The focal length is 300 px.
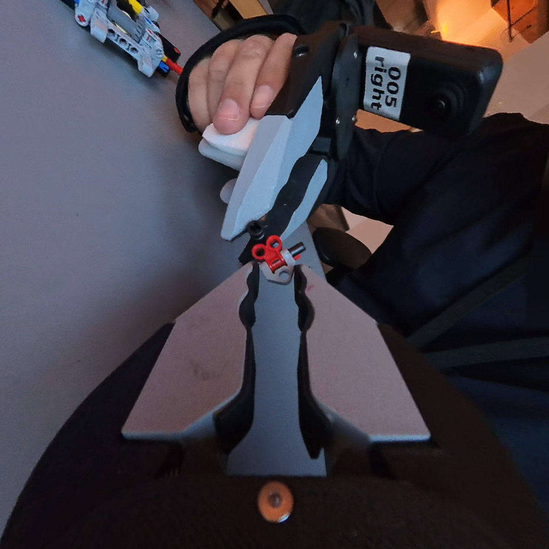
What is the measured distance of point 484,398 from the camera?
25.5 centimetres

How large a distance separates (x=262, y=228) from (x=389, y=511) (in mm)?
117

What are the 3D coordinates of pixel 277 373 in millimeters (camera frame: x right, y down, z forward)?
(2, 69, 198)

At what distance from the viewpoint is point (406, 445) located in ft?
0.196

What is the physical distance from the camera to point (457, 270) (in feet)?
0.990

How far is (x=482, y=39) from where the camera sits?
14.386 feet

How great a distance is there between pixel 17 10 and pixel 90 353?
212mm

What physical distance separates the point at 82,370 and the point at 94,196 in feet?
0.303

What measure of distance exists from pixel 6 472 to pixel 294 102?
0.177 meters

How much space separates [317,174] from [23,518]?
7.67 inches

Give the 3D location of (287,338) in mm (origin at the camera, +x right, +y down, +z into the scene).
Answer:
(10, 51, 226)

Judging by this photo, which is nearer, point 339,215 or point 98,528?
point 98,528

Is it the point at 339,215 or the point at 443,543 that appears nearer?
the point at 443,543

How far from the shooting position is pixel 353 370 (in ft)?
0.252

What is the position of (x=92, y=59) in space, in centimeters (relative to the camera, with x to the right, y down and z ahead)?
(-12.6, -14.7, 21.8)

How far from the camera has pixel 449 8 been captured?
4826mm

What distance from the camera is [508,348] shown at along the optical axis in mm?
249

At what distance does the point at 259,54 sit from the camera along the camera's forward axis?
0.179m

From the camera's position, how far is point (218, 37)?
19.9cm

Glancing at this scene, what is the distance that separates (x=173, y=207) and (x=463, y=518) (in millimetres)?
205
